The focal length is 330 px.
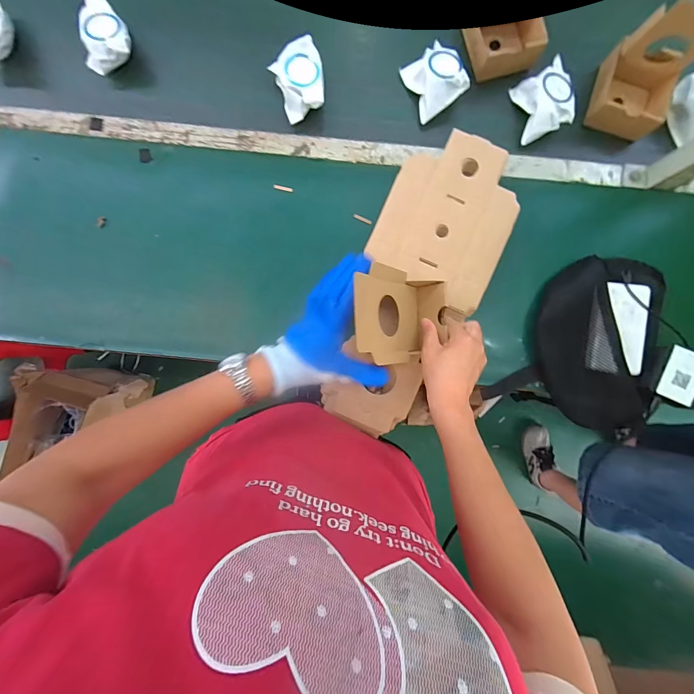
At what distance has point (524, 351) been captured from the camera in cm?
55.0

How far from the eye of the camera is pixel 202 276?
55.8 cm

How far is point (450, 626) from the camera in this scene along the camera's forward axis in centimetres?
18.8

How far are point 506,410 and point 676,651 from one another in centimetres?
108.5

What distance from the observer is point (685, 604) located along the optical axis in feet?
4.228

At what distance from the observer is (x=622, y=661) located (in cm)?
130.4

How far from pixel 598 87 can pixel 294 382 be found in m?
0.705

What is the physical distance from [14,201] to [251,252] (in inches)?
15.76

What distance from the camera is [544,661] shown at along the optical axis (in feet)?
0.844

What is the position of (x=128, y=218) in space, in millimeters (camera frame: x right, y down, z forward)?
(-362, -214, 552)

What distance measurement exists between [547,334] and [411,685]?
0.514 meters

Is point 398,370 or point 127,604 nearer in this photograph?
point 127,604

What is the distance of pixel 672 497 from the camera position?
0.770 metres

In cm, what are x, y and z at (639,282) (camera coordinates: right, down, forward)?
(45.9, -10.2, 52.2)

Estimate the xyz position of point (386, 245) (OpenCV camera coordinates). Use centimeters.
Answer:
(6.0, -15.5, 50.8)

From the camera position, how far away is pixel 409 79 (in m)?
0.561

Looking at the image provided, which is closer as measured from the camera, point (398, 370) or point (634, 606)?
point (398, 370)

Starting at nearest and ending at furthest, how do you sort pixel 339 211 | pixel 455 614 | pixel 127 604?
pixel 127 604 < pixel 455 614 < pixel 339 211

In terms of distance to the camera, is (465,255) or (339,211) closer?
(465,255)

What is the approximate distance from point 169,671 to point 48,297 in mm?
609

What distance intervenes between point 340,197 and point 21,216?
1.733 feet

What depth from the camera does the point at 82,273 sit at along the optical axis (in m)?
0.544

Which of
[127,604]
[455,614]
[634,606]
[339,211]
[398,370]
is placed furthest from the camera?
[634,606]
